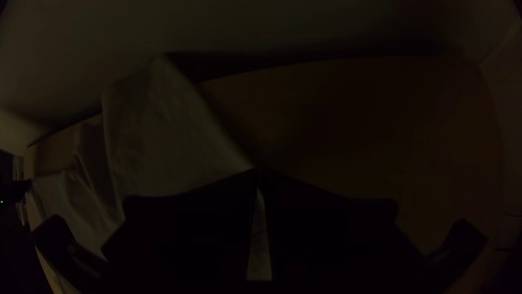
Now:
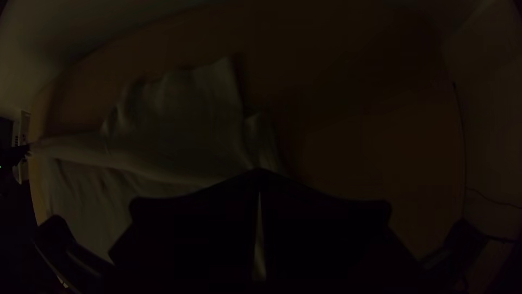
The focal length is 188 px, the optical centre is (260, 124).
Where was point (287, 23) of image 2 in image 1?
[347, 126]
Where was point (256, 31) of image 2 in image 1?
[293, 150]
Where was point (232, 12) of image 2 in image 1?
[242, 99]
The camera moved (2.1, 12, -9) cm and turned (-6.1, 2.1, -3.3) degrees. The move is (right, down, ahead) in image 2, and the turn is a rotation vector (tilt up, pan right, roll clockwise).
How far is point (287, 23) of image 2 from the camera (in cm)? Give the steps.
Match in image 1: (347, 126)
Lens distortion: too large to triangulate
Estimated depth ≈ 21.2 cm
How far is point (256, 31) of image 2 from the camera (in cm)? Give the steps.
Match in image 1: (293, 150)
Lens distortion: too large to triangulate
Estimated depth ≈ 21.2 cm
